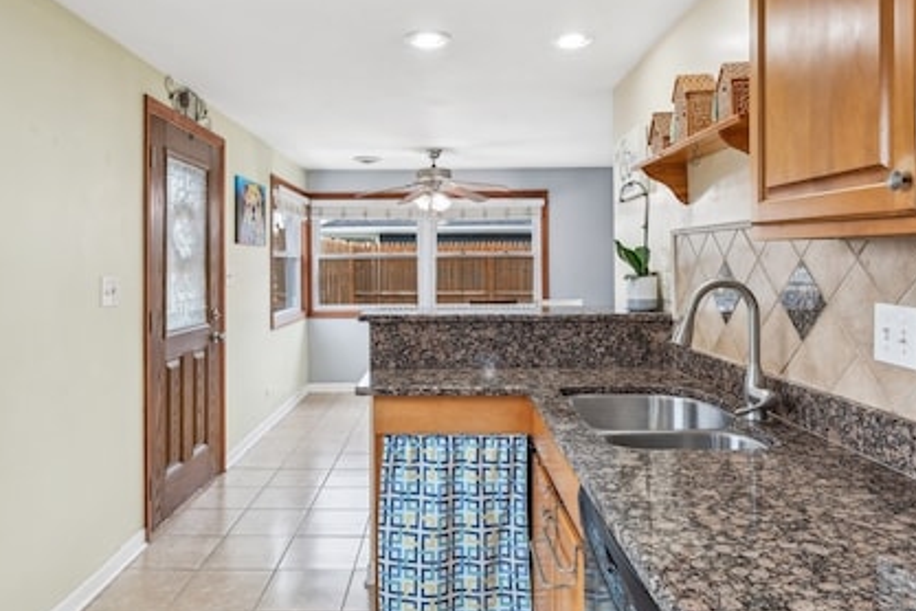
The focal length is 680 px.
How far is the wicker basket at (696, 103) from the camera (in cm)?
200.9
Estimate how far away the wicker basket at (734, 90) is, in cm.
170.5
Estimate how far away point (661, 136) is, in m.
2.38
